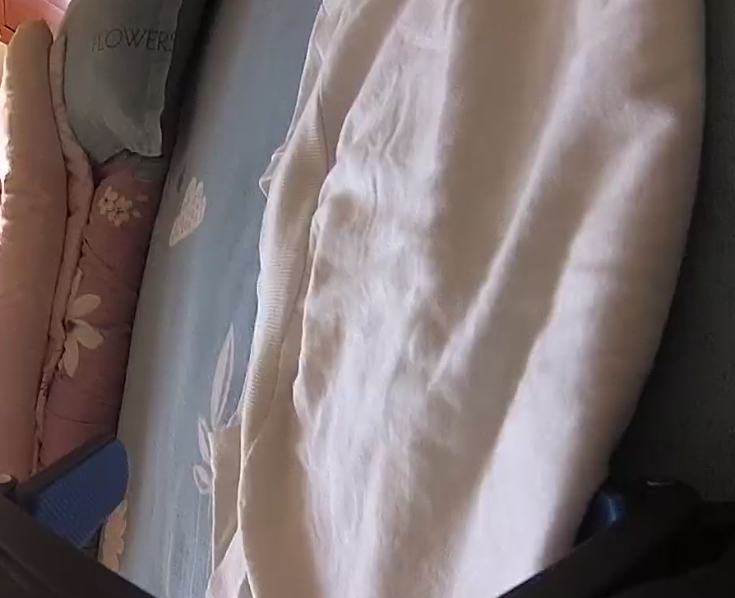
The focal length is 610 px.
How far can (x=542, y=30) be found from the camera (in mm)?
172

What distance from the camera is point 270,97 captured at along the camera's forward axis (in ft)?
1.386

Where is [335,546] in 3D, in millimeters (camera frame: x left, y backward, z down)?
(10, -205, 88)

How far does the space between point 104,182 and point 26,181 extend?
119 millimetres

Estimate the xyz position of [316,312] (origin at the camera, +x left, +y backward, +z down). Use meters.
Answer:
(0.020, -0.239, 0.005)

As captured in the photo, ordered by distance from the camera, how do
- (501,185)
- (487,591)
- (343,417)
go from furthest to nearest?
(343,417) > (501,185) > (487,591)

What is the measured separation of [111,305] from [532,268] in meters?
0.748

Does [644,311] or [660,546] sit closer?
[660,546]

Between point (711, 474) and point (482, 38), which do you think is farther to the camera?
point (482, 38)

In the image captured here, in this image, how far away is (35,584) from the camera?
0.061 metres

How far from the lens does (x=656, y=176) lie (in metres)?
0.118

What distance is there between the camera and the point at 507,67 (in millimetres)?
178

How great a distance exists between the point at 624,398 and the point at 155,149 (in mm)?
692

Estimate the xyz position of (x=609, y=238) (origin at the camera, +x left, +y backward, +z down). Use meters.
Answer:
(-0.052, -0.125, -0.013)

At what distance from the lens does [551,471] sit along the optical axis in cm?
12.3

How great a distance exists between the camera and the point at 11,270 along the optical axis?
2.497 feet

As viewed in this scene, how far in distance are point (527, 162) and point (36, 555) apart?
0.147 meters

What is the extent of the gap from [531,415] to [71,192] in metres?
0.856

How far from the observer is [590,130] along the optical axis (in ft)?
0.447

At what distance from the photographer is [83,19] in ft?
2.438

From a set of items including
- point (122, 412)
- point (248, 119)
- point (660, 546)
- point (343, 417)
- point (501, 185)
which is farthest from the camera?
point (122, 412)

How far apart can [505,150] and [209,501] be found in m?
0.290

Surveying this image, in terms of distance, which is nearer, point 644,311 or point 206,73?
point 644,311
